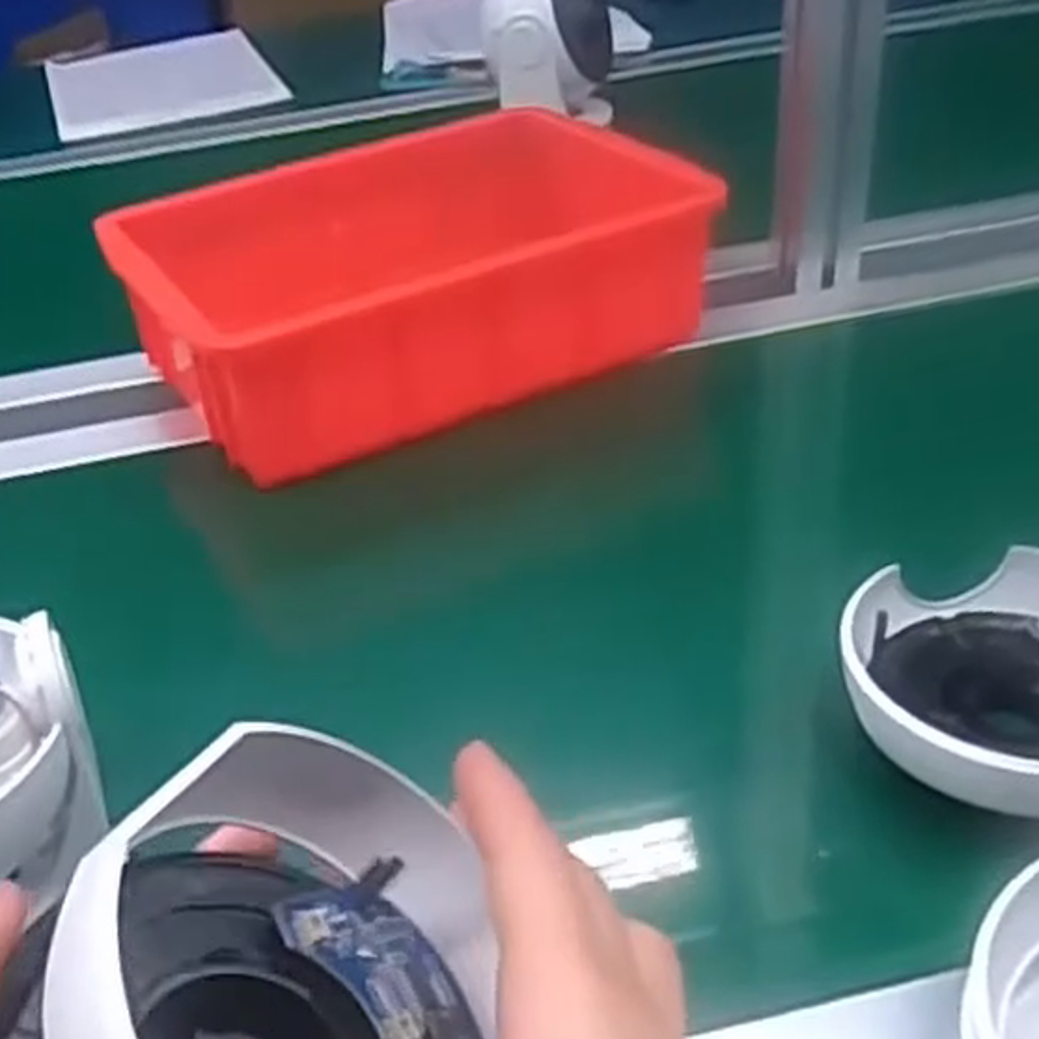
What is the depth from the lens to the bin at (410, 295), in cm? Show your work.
Edges: (150, 361), (728, 186)
Actual size across the line of sight ≈ 33.5 cm
Apparent size = sqrt((728 - 150)^2 + (361 - 186)^2) = 604 px
Focal length ≈ 1270 px
Depth = focal length * actual size / apparent size = 1270 * 33.5 / 604 = 70.4 cm
